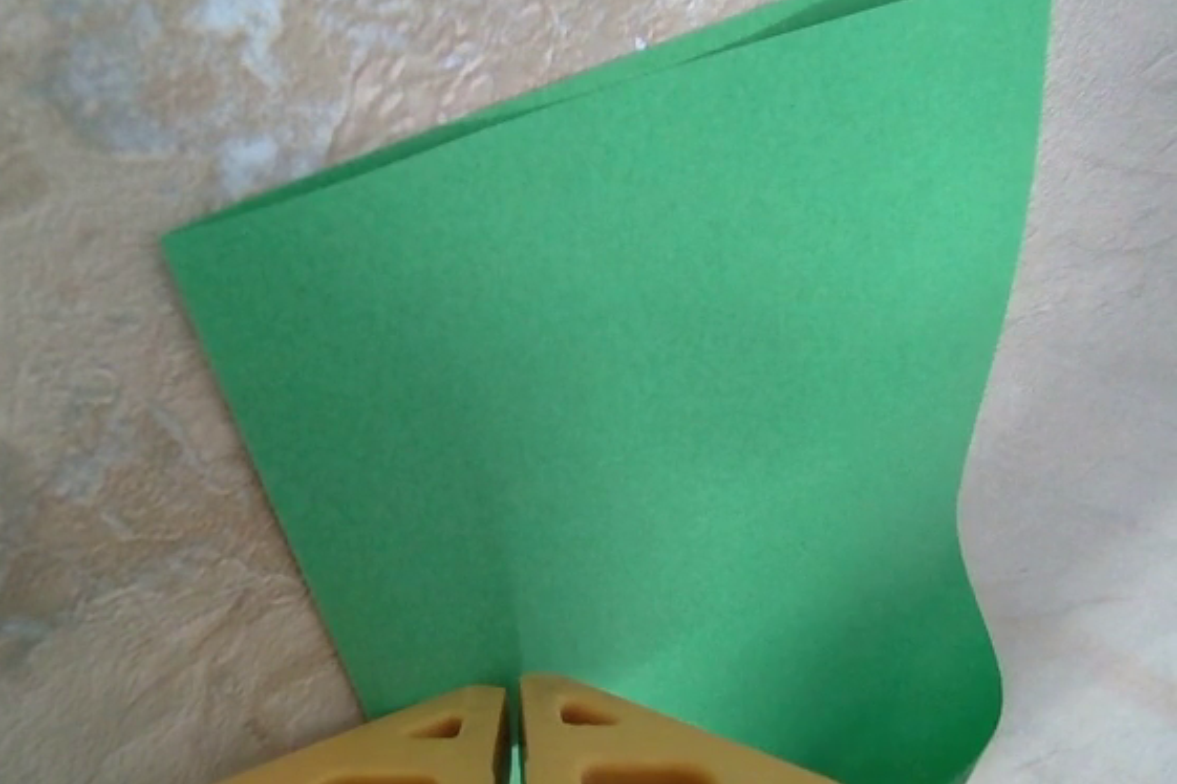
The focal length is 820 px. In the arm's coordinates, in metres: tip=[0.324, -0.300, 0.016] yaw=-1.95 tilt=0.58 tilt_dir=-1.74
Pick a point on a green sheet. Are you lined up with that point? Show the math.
Green sheet: pixel (601, 372)
Going straight down, the gripper lands at: (504, 712)
Offset right in the picture ~ 0.009 m
Offset up in the picture ~ 0.040 m
Picture right, in the arm's axes = (cos(yaw), sin(yaw)) = (cos(-1.95), sin(-1.95)) = (-0.370, -0.929)
Picture up, in the arm's axes = (-sin(yaw), cos(yaw)) = (0.929, -0.370)
Move = offset right * picture right + offset up * picture up = 0.009 * (-0.370, -0.929) + 0.040 * (0.929, -0.370) = (0.034, -0.023) m
New position = tip + move = (0.324, -0.300) + (0.034, -0.023) = (0.358, -0.323) m
Length of the move = sqrt(0.034**2 + (-0.023)**2) = 0.041 m
Lined up (within 0.02 m)? 0.041 >= 0.02, so no
